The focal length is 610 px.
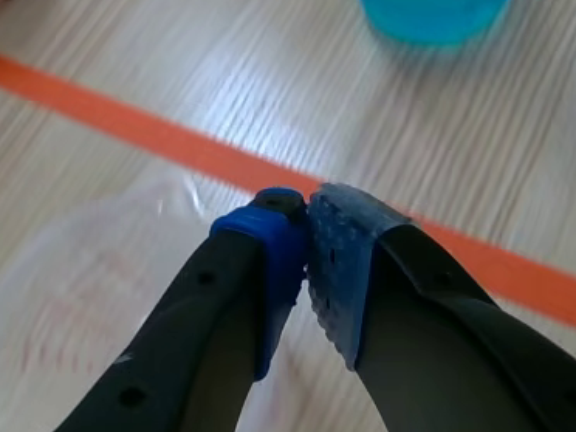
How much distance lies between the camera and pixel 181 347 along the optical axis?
7.5 centimetres

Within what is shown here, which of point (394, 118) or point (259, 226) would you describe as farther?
point (394, 118)

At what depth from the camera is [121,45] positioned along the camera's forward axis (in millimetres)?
340

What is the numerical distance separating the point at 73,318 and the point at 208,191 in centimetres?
9.4

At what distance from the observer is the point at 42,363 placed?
8.14 inches

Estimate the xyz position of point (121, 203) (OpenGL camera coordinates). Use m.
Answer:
(-0.082, 0.006, -0.297)

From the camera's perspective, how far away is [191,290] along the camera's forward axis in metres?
0.09

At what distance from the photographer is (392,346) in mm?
94

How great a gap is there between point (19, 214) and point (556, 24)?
281 mm

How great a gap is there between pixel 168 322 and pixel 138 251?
21.2 cm

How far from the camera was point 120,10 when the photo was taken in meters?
0.35

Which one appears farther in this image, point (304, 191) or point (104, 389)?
point (304, 191)

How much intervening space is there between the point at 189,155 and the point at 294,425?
0.14 metres

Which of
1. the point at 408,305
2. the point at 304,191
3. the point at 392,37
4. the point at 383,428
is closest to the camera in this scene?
the point at 408,305

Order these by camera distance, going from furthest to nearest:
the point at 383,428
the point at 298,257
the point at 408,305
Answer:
the point at 383,428 → the point at 298,257 → the point at 408,305

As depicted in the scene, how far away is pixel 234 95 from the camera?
310 mm

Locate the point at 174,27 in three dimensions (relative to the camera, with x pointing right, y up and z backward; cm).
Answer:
(-6.5, 10.7, -33.8)

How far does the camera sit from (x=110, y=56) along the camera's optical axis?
0.34 m

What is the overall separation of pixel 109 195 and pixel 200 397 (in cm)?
24.3

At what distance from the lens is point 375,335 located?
0.10 meters

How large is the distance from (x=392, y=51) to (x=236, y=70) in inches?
3.17

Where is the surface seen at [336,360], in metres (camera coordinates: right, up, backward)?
(0.019, -0.057, -0.247)

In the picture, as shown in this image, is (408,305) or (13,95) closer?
(408,305)
